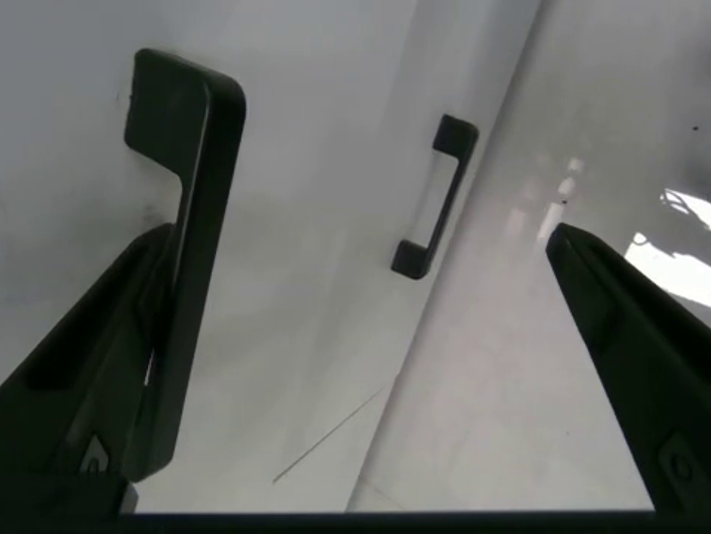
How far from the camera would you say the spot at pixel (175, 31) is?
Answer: 11.9 centimeters
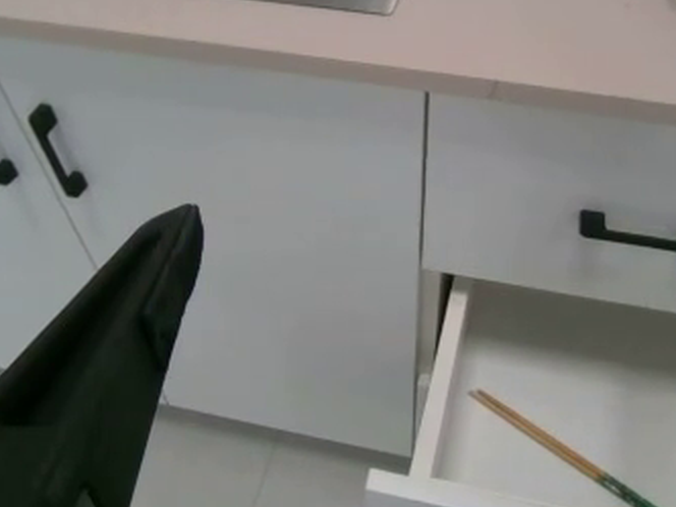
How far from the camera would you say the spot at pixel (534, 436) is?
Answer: 71.0 centimeters
